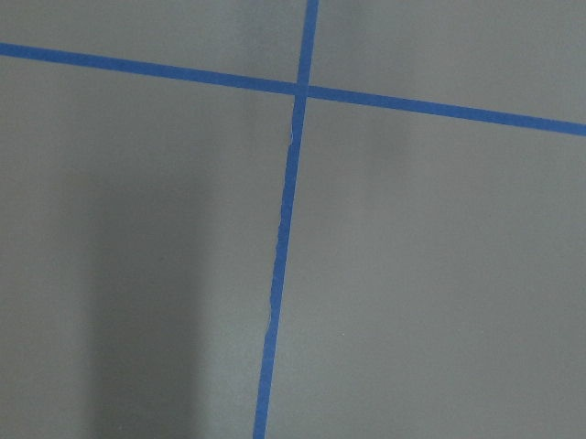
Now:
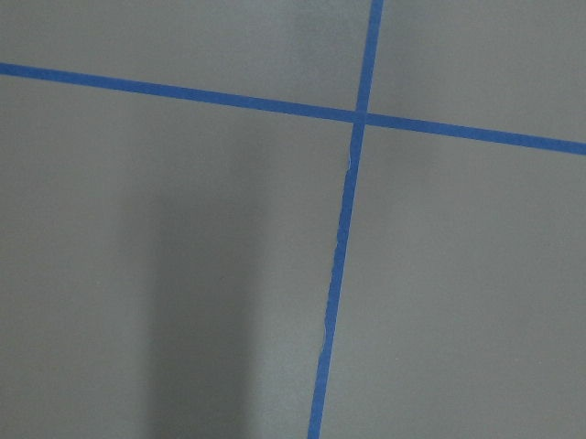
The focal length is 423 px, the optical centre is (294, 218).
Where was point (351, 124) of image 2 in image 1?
[292, 97]
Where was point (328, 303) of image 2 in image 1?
[272, 281]
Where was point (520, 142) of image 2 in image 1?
[462, 114]
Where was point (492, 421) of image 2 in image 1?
[437, 392]
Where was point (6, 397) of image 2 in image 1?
out of view
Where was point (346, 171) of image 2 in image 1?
[288, 146]
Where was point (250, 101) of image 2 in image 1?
[186, 72]
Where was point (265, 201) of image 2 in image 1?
[205, 178]
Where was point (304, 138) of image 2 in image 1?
[244, 112]
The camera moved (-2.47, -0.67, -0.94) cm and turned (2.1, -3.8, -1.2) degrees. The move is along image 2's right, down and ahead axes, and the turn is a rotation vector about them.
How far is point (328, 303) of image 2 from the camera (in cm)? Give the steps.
In image 1: (272, 281)
Lens distortion: small
Corrected for the turn = (272, 281) rotated by (-2.1, 3.8, 1.2) degrees = (299, 297)
Shift in x = 299 - 328 = -29 px
Pixels from centre = 299 - 294 = 5 px
Depth = (focal length × move right - pixels from centre × move ahead) / shift = (423 × (-2.47) - 5 × (-0.94)) / (-29) = (-1044.81 - (-4.7)) / (-29) = -1040.11 / (-29) = 35.9 cm
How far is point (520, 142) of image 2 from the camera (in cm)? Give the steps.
In image 1: (462, 114)
Lens distortion: small
Corrected for the turn = (462, 114) rotated by (-2.1, 3.8, 1.2) degrees = (496, 131)
Shift in x = 496 - 520 = -24 px
Pixels from centre = 496 - 294 = 202 px
Depth = (focal length × move right - pixels from centre × move ahead) / shift = (423 × (-2.47) - 202 × (-0.94)) / (-24) = (-1044.81 - (-189.88)) / (-24) = -854.93 / (-24) = 35.6 cm
